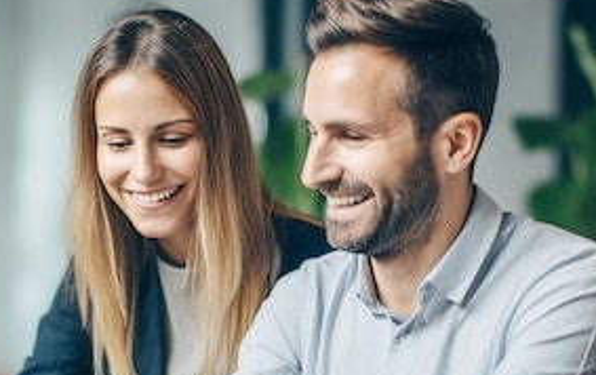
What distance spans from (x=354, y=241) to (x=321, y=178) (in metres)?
0.08

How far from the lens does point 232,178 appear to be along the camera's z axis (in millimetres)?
2528

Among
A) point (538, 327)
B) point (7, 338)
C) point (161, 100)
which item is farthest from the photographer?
point (7, 338)

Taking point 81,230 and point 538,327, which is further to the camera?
point 81,230

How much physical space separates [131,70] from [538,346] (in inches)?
34.8

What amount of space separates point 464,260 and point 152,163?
24.4 inches

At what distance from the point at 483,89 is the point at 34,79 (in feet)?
11.9

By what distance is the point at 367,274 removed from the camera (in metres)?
2.11

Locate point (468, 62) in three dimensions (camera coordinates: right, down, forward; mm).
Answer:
(198, -146, 2091)

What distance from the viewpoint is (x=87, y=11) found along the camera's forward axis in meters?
5.72

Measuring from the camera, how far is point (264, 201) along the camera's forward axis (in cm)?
262

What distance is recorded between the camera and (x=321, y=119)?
6.71 ft

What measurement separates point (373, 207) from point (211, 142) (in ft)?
1.83

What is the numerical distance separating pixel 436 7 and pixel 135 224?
0.64 metres

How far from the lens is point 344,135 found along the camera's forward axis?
6.72ft

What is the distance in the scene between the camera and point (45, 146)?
18.3 feet

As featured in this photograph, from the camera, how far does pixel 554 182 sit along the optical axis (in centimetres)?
505

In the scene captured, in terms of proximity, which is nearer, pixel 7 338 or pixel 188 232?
pixel 188 232

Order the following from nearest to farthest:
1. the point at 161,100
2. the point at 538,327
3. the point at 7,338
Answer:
the point at 538,327
the point at 161,100
the point at 7,338

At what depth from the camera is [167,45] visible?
252cm

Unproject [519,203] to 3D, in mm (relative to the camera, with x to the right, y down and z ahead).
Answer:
(804, 58, 6524)

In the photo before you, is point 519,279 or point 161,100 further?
point 161,100

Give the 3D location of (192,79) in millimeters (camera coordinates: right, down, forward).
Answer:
(-149, -153, 2524)
